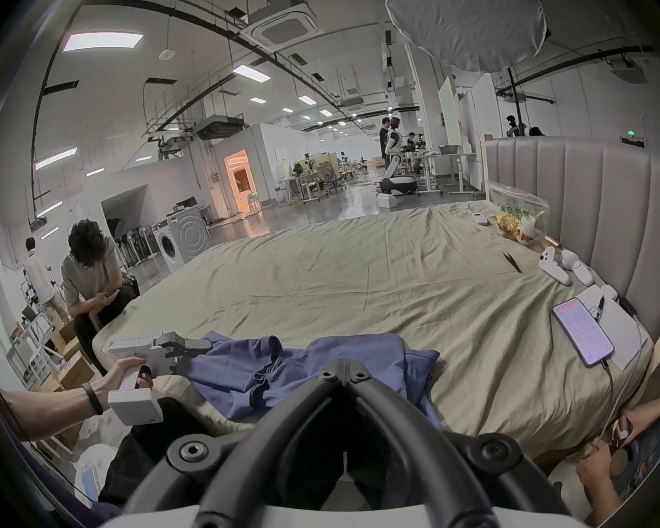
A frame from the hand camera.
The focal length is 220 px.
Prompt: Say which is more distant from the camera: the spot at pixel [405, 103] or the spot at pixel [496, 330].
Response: It's the spot at pixel [405, 103].

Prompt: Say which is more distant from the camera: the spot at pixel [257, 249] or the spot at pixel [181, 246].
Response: It's the spot at pixel [181, 246].

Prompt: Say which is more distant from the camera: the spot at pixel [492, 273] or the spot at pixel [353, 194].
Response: It's the spot at pixel [353, 194].

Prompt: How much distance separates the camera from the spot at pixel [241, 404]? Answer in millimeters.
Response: Roughly 280 mm from the viewpoint.

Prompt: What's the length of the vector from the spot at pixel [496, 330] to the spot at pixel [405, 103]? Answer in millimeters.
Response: roughly 7847 mm

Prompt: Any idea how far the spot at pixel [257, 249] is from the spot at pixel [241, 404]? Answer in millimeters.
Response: About 896 mm, straight-line.

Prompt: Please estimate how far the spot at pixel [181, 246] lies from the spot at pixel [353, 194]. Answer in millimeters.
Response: 4010 mm

